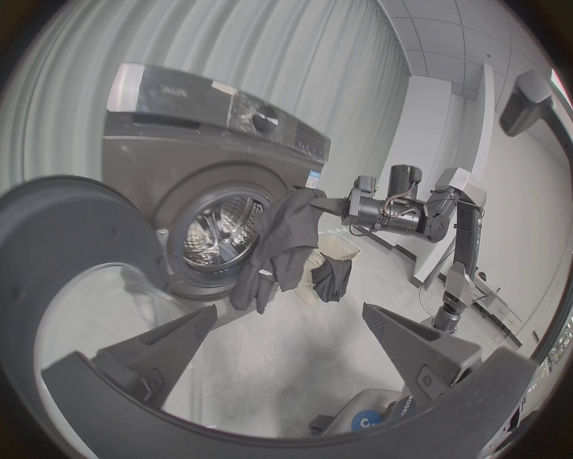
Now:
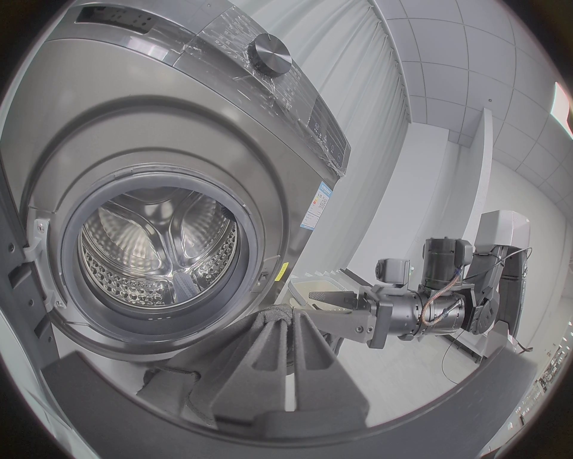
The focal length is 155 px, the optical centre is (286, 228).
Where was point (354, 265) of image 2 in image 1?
hidden
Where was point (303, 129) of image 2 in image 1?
[291, 149]
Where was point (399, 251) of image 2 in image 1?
hidden
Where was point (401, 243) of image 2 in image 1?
hidden
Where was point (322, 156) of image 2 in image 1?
[307, 157]
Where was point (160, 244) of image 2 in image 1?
[208, 226]
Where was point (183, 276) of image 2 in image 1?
[225, 245]
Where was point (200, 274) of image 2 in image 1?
[237, 242]
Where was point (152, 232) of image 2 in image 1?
[201, 219]
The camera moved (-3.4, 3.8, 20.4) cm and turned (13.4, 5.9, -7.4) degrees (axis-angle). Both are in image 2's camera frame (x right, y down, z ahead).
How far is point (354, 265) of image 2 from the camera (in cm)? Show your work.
In image 1: hidden, so can't triangulate
Depth by eye ≈ 226.0 cm
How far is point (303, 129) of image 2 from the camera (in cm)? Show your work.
In image 1: (291, 149)
Lens distortion: too large to triangulate
Depth by eye ≈ 21.6 cm
